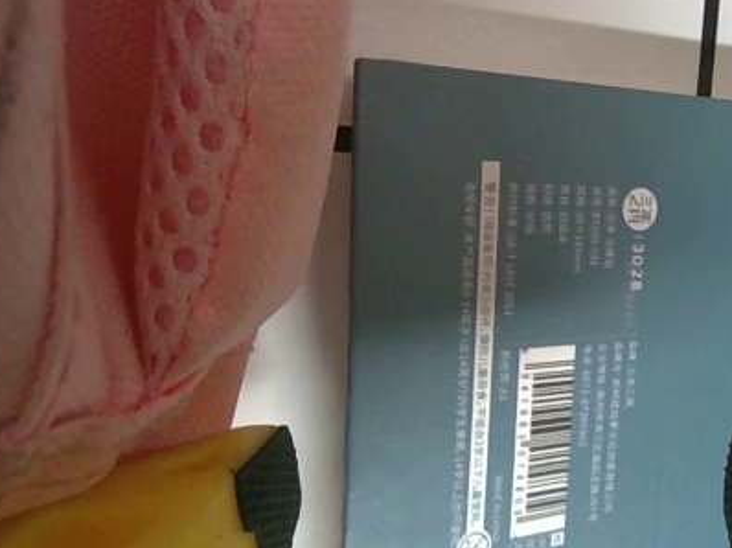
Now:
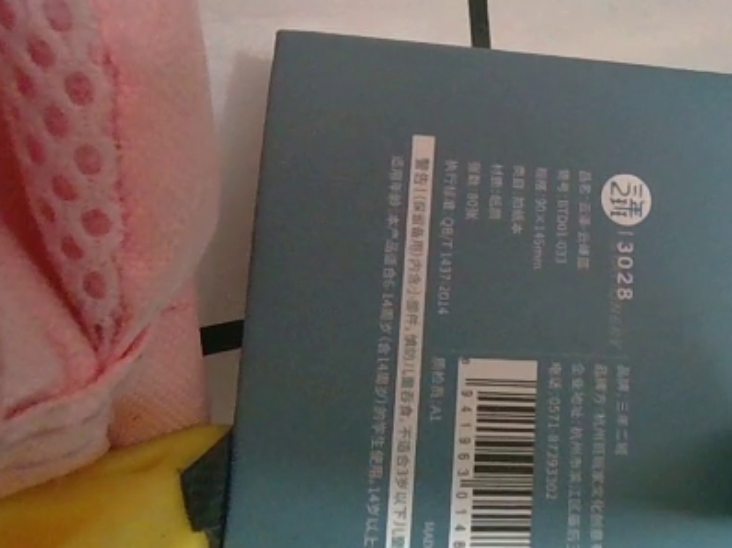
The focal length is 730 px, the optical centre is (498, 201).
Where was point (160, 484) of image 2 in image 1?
on the gripper
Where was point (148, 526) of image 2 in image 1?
on the gripper
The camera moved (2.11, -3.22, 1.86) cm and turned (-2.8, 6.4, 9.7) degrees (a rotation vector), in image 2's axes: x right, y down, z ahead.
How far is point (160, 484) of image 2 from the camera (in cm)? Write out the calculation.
In image 1: it moves with the camera, so can't triangulate
Estimated depth ≈ 7.4 cm
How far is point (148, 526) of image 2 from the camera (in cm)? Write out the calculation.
In image 1: it moves with the camera, so can't triangulate
Estimated depth ≈ 6.8 cm
